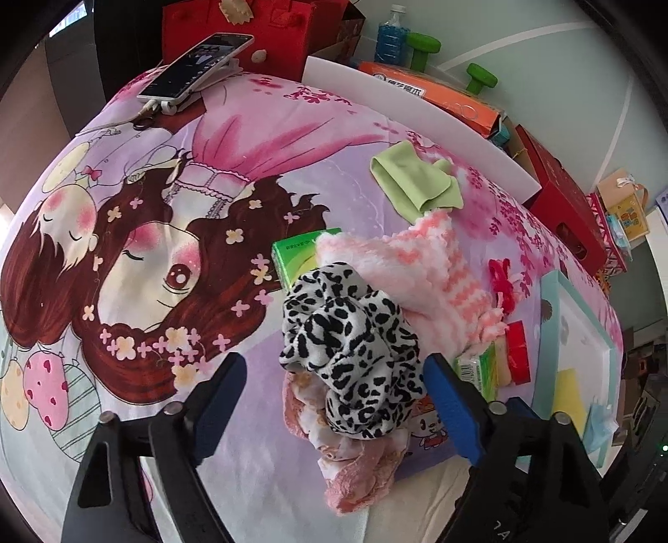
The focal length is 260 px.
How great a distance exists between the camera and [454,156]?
0.284 meters

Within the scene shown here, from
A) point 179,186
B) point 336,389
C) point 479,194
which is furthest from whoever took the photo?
point 479,194

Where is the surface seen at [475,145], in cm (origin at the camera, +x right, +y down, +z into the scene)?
(20.1, -20.1, 28.0)

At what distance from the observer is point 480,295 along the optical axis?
20.0 centimetres

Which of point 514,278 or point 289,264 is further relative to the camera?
point 514,278

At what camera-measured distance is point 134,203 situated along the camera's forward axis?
0.144m

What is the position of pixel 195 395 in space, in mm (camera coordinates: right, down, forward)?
(-48, 37, 74)

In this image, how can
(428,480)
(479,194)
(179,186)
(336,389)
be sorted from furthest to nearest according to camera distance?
(479,194), (179,186), (428,480), (336,389)

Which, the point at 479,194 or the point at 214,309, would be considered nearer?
the point at 214,309

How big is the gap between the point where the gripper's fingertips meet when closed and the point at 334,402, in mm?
35

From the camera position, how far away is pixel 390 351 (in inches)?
3.90

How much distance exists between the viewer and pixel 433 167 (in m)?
0.219

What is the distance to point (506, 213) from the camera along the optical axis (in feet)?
0.878

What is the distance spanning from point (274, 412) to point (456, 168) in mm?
320

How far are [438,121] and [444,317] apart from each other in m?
0.279

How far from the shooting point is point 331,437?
0.109 m

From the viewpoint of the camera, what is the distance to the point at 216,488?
0.340ft

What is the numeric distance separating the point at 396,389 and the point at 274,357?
0.074 m

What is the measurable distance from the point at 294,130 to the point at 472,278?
21.9 centimetres

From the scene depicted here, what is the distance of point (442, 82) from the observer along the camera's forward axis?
0.295 meters

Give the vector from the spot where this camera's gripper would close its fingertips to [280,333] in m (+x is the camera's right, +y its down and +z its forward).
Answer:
(-0.031, -0.008, 0.018)

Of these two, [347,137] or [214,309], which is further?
[347,137]

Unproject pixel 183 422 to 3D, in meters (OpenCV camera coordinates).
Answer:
(-0.047, 0.042, 0.063)

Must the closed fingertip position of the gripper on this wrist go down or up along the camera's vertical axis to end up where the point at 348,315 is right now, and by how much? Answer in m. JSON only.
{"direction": "up", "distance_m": 0.024}

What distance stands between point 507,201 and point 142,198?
415 mm

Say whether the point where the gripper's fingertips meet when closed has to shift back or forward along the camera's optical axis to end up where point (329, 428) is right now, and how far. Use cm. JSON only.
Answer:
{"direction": "back", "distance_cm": 1.9}

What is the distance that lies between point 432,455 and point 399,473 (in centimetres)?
2.6
